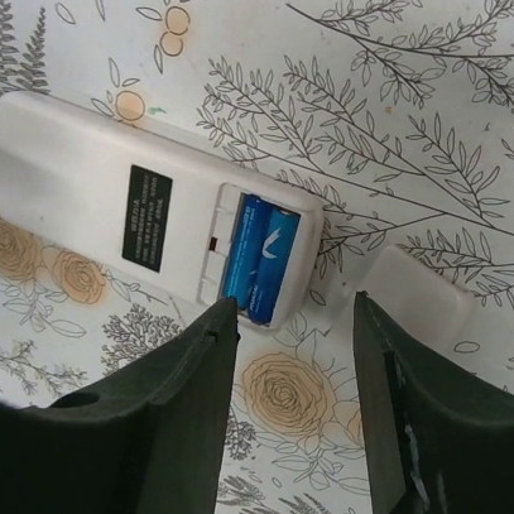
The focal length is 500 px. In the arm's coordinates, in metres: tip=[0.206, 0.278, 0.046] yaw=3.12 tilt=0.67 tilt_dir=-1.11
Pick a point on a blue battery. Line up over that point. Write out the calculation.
Blue battery: at (283, 224)
Spot straight below the gripper: (327, 274)
Offset right in the picture ≈ -0.010 m
Offset up in the picture ≈ 0.021 m
Picture right, in the arm's axes = (cos(yaw), sin(yaw)) = (cos(3.12), sin(3.12)) = (-1.000, 0.022)
Picture up, in the arm's axes = (-sin(yaw), cos(yaw)) = (-0.022, -1.000)
Move = offset right · picture right + offset up · picture up = -0.010 · (-1.000, 0.022) + 0.021 · (-0.022, -1.000) = (0.010, -0.021) m
Goal = tip + move = (0.206, 0.278) + (0.010, -0.021) = (0.216, 0.257) m
Length of the move = √(0.010² + (-0.021)²) = 0.023 m
Lined up before the move (within 0.02 m)? 0.023 ≥ 0.02, so no
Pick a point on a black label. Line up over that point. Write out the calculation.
Black label: at (149, 188)
Spot straight below the gripper: (327, 274)
Offset right in the picture ≈ -0.059 m
Offset up in the picture ≈ 0.031 m
Picture right, in the arm's axes = (cos(yaw), sin(yaw)) = (cos(3.12), sin(3.12)) = (-1.000, 0.022)
Picture up, in the arm's axes = (-sin(yaw), cos(yaw)) = (-0.022, -1.000)
Move = offset right · picture right + offset up · picture up = -0.059 · (-1.000, 0.022) + 0.031 · (-0.022, -1.000) = (0.058, -0.032) m
Goal = tip + move = (0.206, 0.278) + (0.058, -0.032) = (0.264, 0.246) m
Length of the move = √(0.058² + (-0.032)²) = 0.066 m
Lined up before the move (within 0.02 m)? 0.066 ≥ 0.02, so no
